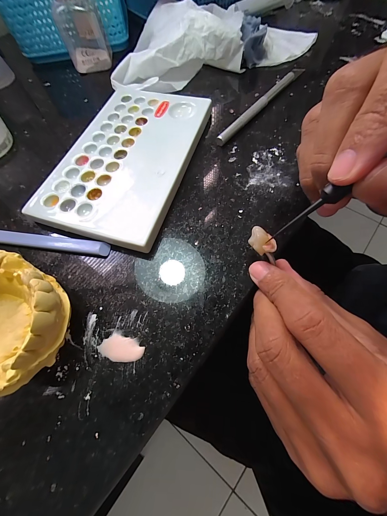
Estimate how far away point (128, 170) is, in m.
0.17
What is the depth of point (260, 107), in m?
0.19
